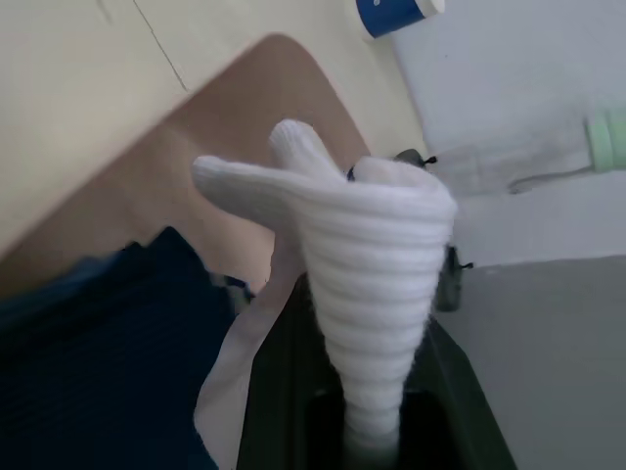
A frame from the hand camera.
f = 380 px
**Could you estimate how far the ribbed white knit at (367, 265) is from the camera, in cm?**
5.4 cm

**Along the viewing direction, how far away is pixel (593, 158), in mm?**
441 mm

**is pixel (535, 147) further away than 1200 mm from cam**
nope

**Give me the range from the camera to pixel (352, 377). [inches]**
2.2 in

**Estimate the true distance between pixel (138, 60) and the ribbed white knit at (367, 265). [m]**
0.211 m

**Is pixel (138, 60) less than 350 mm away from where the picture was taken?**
yep

